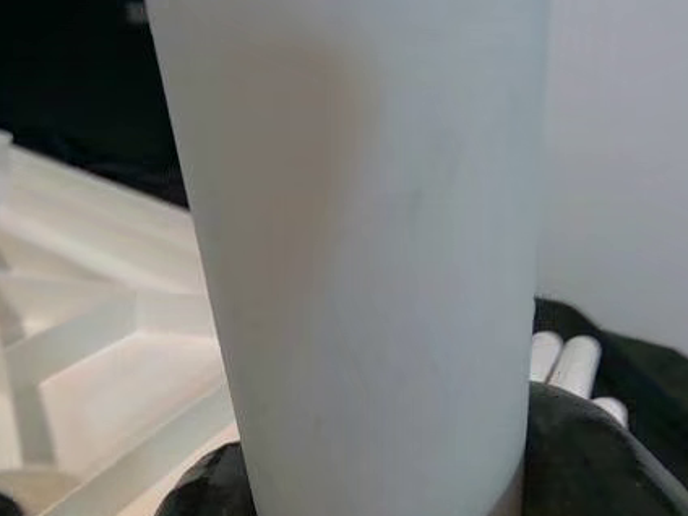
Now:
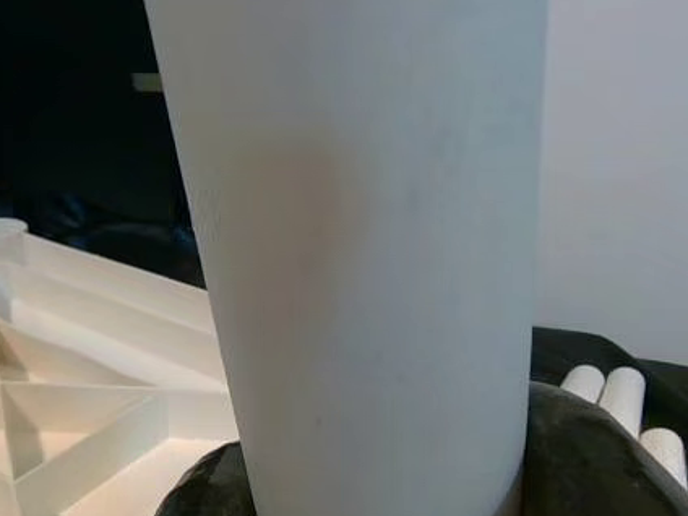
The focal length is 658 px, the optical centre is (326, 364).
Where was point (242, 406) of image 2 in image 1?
on the gripper
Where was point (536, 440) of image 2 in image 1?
on the gripper
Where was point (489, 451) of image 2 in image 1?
on the gripper
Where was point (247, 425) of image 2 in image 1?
on the gripper
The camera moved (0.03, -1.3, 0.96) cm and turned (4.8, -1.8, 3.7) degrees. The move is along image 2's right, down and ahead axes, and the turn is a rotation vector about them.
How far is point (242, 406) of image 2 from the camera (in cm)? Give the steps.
Match in image 1: it moves with the camera, so can't triangulate
Estimated depth ≈ 7.0 cm
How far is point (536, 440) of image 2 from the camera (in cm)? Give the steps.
Match in image 1: it moves with the camera, so can't triangulate
Estimated depth ≈ 7.5 cm
